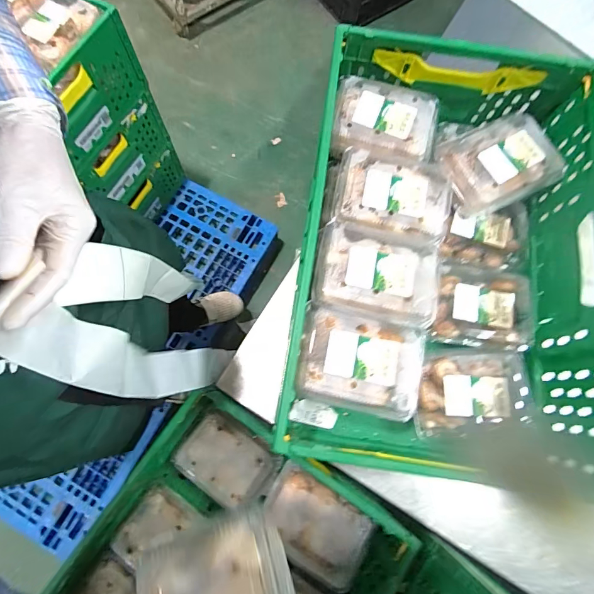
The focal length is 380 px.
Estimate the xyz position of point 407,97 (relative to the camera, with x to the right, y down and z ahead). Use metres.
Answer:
(0.176, -0.321, 0.604)

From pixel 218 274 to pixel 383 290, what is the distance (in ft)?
3.06

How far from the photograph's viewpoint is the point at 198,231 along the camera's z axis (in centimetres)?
136.2

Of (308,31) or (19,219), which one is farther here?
(308,31)

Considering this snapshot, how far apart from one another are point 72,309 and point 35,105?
0.535ft

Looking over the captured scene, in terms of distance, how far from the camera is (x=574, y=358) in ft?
1.76

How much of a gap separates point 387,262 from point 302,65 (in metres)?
1.60

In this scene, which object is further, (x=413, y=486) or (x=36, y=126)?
(x=413, y=486)

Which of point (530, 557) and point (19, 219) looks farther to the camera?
point (530, 557)

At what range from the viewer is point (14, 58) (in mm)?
250

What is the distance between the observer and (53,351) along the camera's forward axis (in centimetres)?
30.0

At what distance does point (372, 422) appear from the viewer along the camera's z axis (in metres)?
0.63

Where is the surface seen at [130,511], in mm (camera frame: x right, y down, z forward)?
(-300, 385, 681)

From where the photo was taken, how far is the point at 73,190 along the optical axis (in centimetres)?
26.2

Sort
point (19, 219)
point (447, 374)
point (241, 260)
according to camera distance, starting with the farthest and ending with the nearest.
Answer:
1. point (241, 260)
2. point (447, 374)
3. point (19, 219)

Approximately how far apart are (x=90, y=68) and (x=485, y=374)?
959mm

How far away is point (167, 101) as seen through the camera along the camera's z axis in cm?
167.9

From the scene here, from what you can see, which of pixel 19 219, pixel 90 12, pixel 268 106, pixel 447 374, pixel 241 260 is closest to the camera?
pixel 19 219

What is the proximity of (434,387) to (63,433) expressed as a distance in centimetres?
50.4

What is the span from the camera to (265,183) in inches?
62.89

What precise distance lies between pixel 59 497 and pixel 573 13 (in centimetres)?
190.1

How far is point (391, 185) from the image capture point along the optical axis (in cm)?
56.3

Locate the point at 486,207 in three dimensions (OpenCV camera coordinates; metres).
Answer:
(0.294, -0.139, 0.596)
